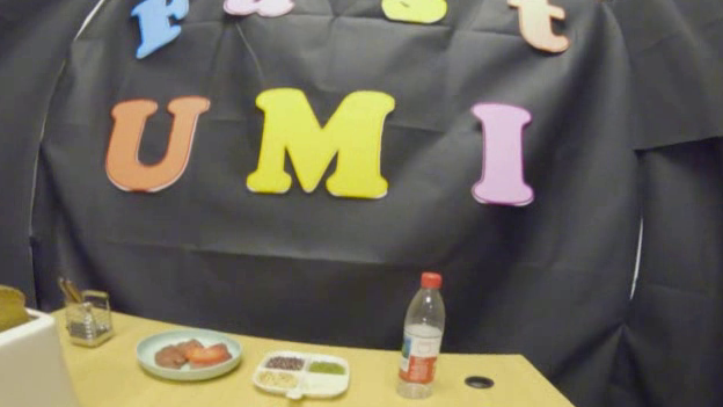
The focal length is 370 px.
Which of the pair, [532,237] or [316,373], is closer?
[316,373]

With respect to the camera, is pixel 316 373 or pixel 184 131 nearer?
pixel 316 373

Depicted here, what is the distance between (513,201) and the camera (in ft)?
2.93

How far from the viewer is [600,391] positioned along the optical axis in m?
0.77

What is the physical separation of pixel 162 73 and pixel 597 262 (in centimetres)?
139.2

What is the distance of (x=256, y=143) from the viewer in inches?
37.28

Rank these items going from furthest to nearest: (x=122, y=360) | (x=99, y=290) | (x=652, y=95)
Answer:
(x=99, y=290), (x=652, y=95), (x=122, y=360)

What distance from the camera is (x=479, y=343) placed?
0.87 metres

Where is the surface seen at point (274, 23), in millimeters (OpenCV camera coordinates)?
(-267, -621, 963)

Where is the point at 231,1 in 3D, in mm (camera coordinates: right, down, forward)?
(-425, -759, 966)

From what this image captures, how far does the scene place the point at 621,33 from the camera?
86.2 cm

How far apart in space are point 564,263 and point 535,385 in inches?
16.98

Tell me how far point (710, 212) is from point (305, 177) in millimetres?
996

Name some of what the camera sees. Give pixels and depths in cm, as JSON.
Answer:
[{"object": "drink bottle", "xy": [422, 336], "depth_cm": 52.1}]

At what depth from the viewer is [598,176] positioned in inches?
33.82

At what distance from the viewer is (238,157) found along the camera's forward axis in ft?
3.10

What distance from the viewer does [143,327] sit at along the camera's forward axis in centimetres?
77.2

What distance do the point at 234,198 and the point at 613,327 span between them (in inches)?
43.25
